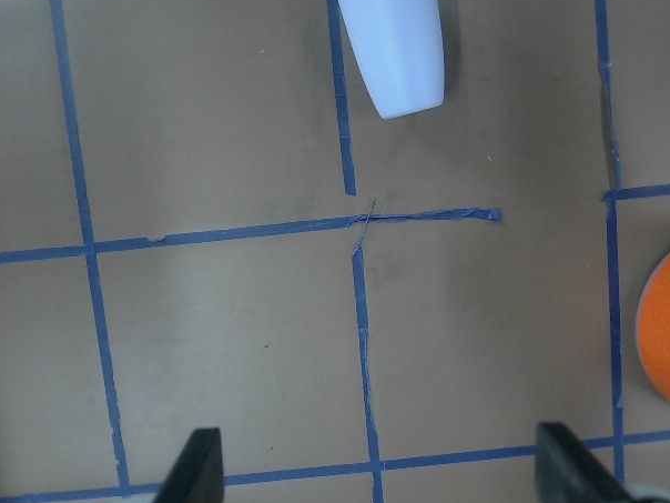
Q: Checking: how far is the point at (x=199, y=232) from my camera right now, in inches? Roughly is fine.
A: 19 in
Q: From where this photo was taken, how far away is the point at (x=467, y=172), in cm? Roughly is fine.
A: 47 cm
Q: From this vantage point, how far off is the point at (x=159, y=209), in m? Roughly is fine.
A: 0.47 m
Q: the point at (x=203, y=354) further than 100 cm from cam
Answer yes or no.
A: no
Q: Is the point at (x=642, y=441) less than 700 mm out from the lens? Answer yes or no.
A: yes
